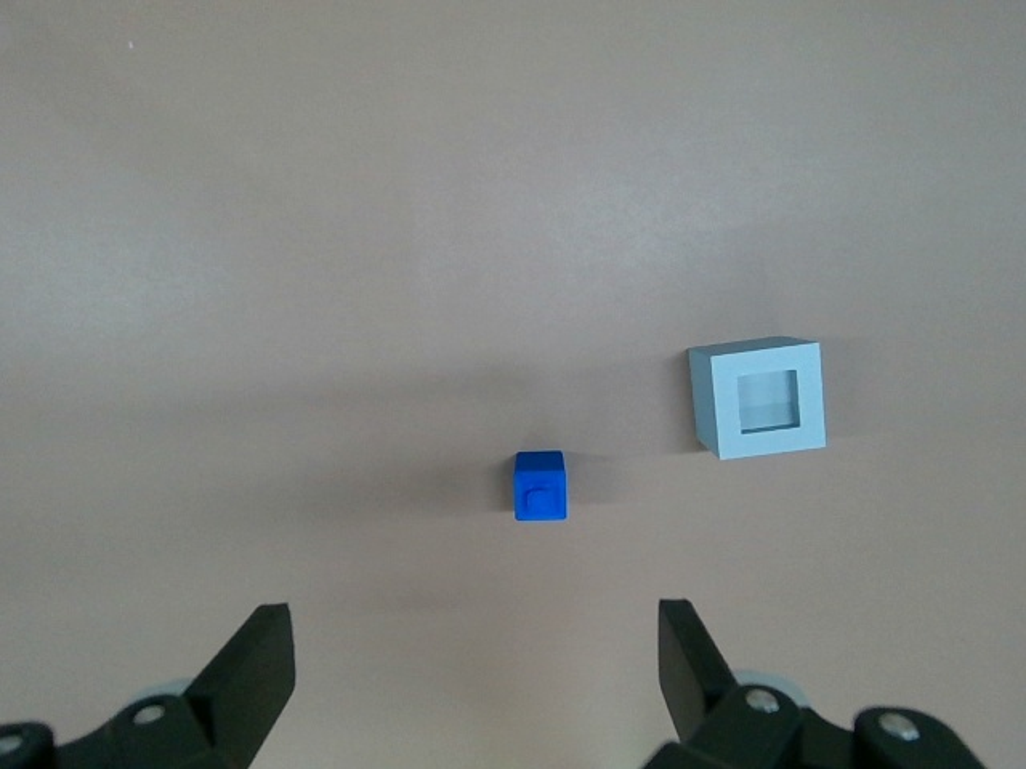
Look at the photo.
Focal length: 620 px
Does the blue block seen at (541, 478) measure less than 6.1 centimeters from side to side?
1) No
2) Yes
2)
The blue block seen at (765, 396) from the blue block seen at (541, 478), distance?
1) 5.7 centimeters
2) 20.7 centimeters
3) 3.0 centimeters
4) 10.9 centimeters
2)
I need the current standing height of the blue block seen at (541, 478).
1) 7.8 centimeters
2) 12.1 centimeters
1)
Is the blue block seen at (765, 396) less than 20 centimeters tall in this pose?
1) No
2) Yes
2)
